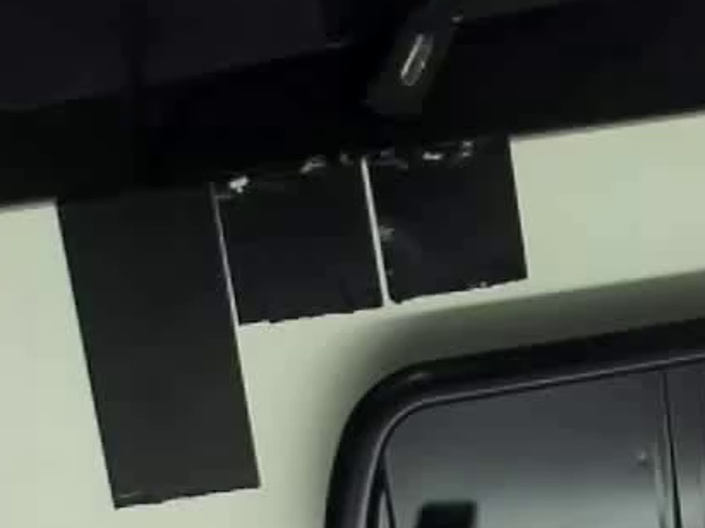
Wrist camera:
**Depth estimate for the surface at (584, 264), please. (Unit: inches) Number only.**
18

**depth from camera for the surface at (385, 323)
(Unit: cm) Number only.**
45

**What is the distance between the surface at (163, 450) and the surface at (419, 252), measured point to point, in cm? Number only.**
11

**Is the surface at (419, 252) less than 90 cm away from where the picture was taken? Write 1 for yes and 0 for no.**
1

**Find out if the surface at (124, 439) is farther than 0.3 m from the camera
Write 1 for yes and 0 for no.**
1

